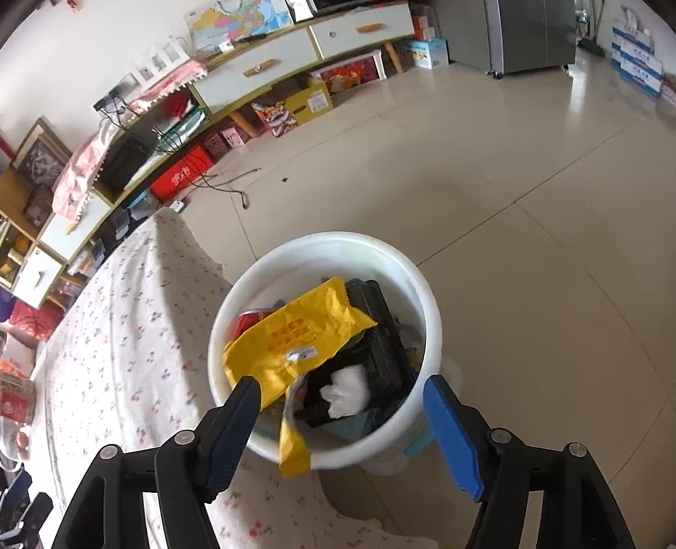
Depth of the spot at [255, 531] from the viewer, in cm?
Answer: around 13.2 cm
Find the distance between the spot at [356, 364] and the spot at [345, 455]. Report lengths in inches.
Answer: around 3.0 in
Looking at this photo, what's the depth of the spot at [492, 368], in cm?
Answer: around 41.9 cm
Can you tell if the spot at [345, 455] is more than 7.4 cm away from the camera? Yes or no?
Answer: yes
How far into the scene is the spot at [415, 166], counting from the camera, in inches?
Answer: around 28.4 in
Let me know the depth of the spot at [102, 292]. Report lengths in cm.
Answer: around 33.2 cm
